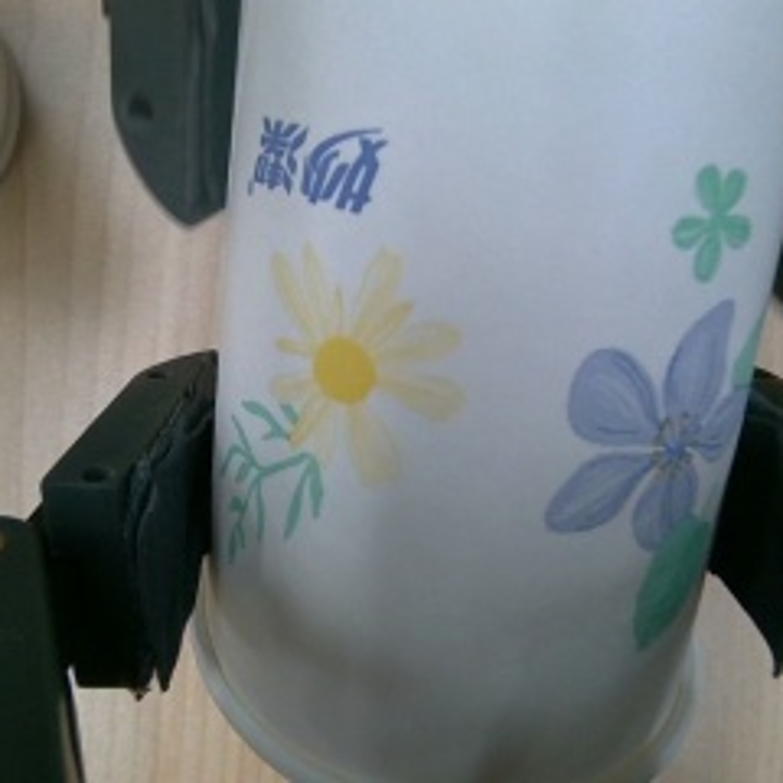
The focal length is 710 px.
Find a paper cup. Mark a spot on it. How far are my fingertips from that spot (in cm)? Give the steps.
Where the fingertips would meet: at (438, 404), depth ≈ 11.2 cm
Paper cup: at (517, 161), depth ≈ 4.9 cm
Forward = object depth - fingertip depth = 4.9 - 11.2 = -6.3 cm
Right of the fingertips ≈ 0.0 cm
Down from the fingertips ≈ -1.8 cm
Distance = √(forward² + right² + down²) = √((-6.3)² + 0.0² + (-1.8)²) = 6.6 cm
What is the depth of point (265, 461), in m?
0.06
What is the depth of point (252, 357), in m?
0.06
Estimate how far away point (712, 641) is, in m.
0.18
